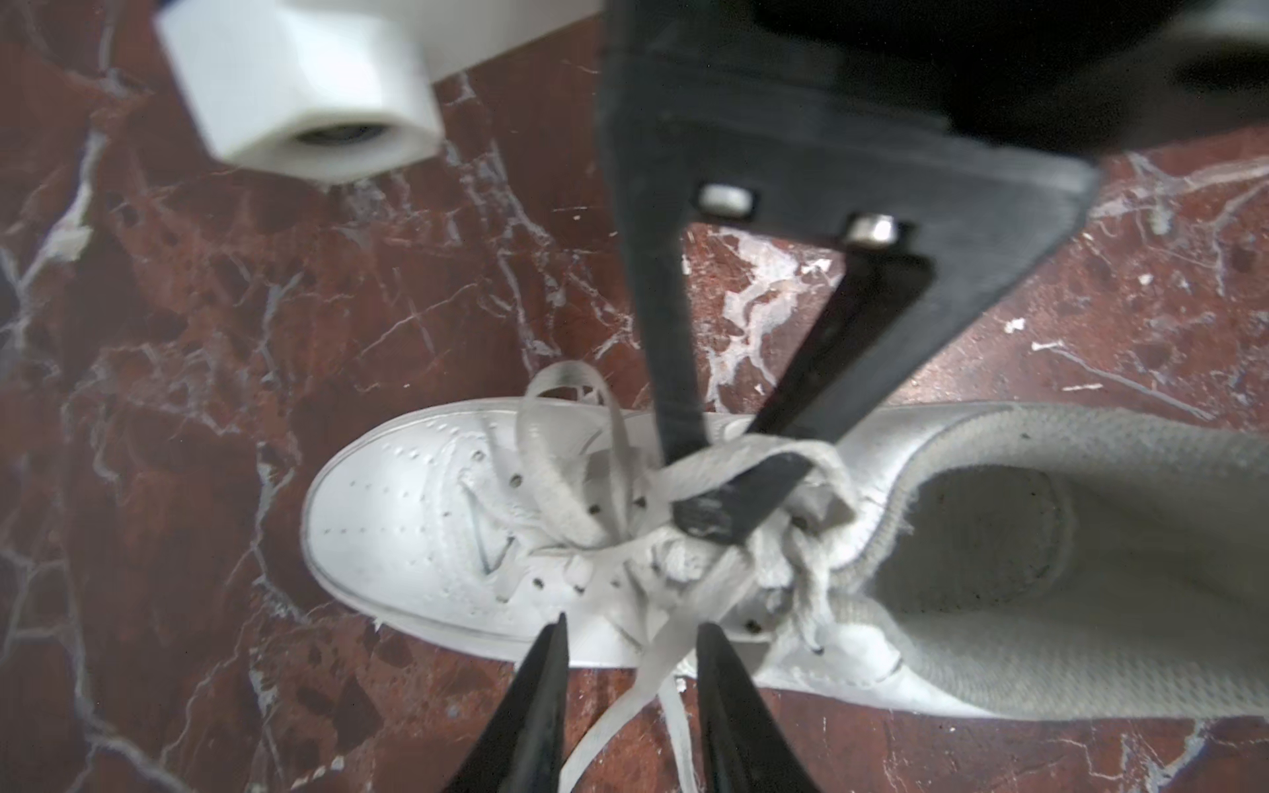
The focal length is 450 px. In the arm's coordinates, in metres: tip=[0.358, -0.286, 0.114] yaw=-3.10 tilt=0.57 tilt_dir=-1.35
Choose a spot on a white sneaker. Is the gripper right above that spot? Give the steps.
White sneaker: pixel (1002, 560)
Going straight down, the gripper lands at: (639, 606)
Error right in the image ≈ 0.125 m
Error up in the image ≈ 0.001 m
Image right, in the arm's axes = (cos(yaw), sin(yaw)) = (cos(-3.10), sin(-3.10)) = (-0.999, -0.042)
Image up, in the arm's axes = (-sin(yaw), cos(yaw)) = (0.042, -0.999)
Move = error right × image right + error up × image up = 0.125 × (-0.999, -0.042) + 0.001 × (0.042, -0.999) = (-0.125, -0.006) m
New position = tip + move = (0.358, -0.286) + (-0.125, -0.006) = (0.233, -0.292) m
Distance to move = √((-0.125)² + (-0.006)²) = 0.125 m
Lined up (within 0.02 m)? 0.125 ≥ 0.02, so no
